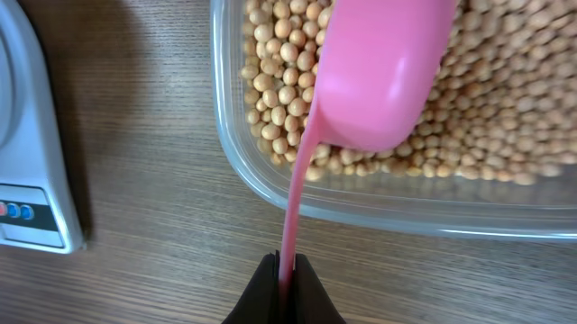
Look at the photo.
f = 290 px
1. Could you estimate how far the spot at <138, 277> is from the camera (cm)?
approx. 24.1 cm
2. Need depth of the spot at <366, 274> from the camera. Use cm.
approx. 19.2 cm
3. Please tell me the depth of the spot at <517, 148> as seen from the camera. Use cm.
approx. 12.3 cm
4. If you stretched a string from the spot at <448, 299> straight to the spot at <39, 166>, how long would it be (cm)?
approx. 29.5 cm
5. How far into the scene is the spot at <207, 135>, counting from the camera (cm)?
approx. 19.6 cm
6. Next: depth of the spot at <448, 299> minus depth of the spot at <311, 306>. Use cm.
approx. 12.1 cm
7. The spot at <39, 166> is how far from the camera (cm)?
approx. 21.0 cm
8. The spot at <366, 274> and the spot at <517, 148>: distance (cm)?
approx. 11.5 cm
